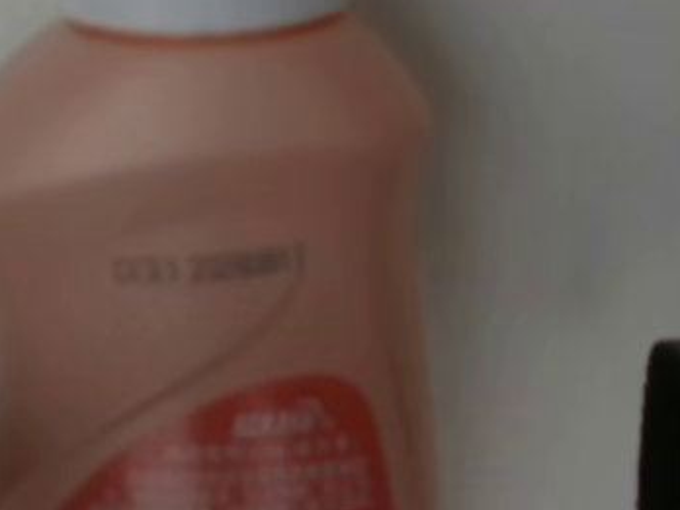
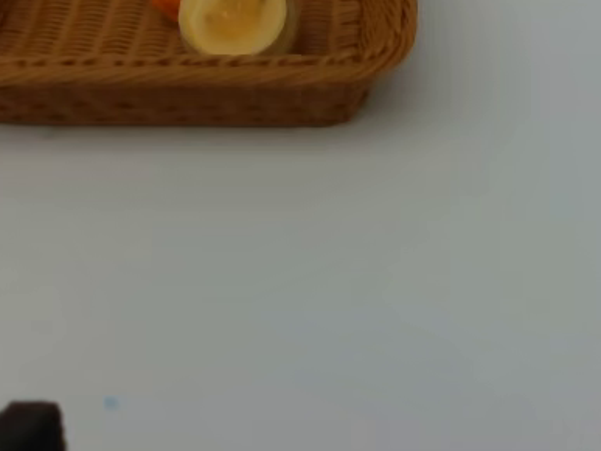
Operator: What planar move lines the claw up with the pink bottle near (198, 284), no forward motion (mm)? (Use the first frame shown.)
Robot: 6 mm to the left, then 16 mm up
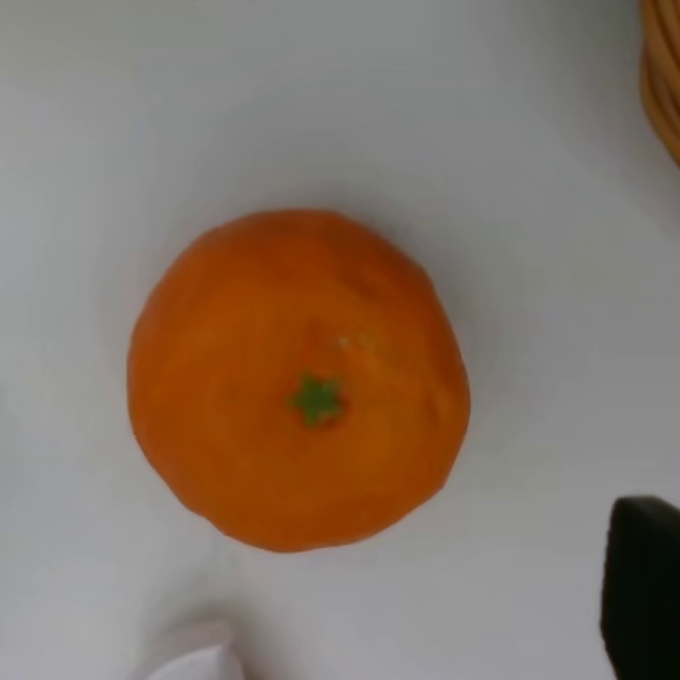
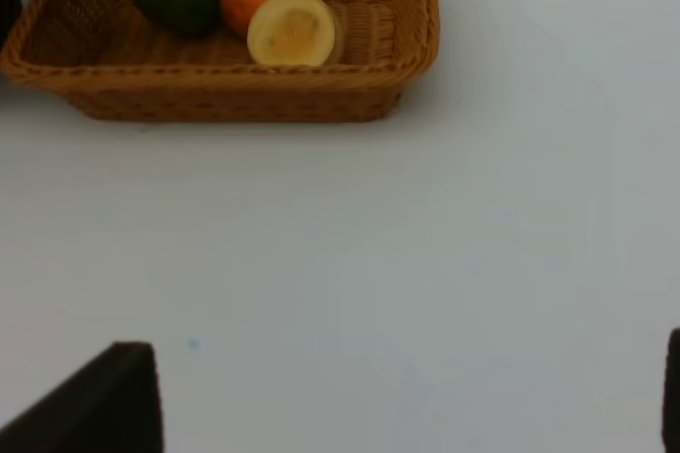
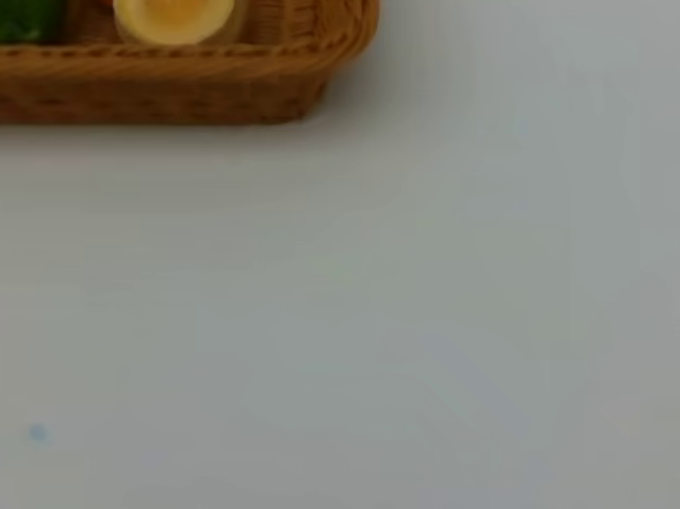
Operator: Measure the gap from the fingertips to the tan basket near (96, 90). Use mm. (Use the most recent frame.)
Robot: 405 mm
